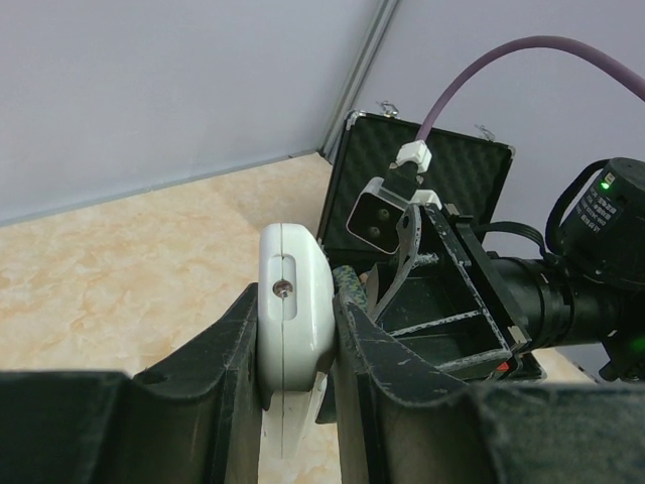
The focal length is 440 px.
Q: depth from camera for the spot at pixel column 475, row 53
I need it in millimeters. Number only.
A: 750
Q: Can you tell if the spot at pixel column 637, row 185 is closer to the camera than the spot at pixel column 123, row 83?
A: Yep.
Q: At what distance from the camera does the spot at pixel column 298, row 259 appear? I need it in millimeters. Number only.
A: 118
